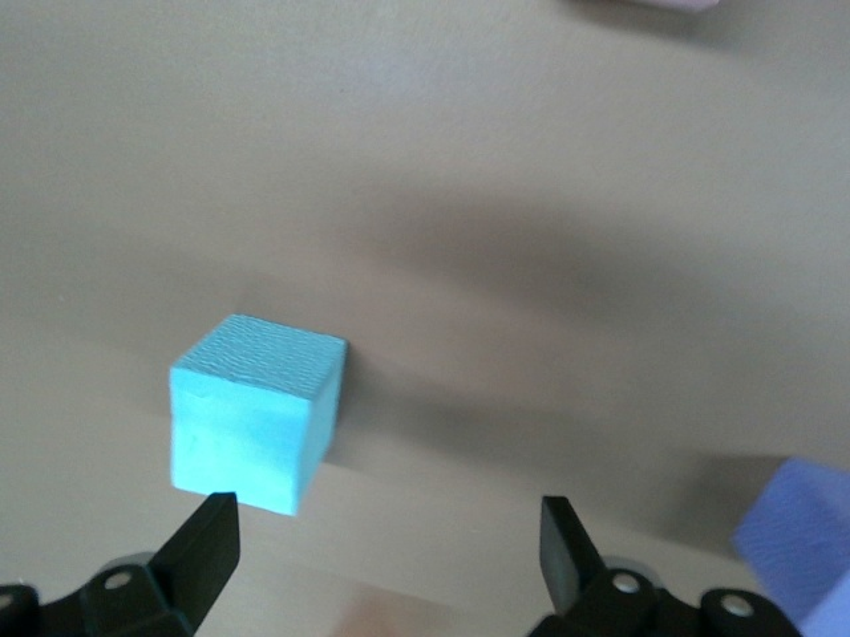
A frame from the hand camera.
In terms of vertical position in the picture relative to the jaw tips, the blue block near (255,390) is further up.
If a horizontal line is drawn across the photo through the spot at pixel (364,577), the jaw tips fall above it.
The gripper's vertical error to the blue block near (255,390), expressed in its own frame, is 26 mm up.
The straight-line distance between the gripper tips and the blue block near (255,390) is 80 mm.
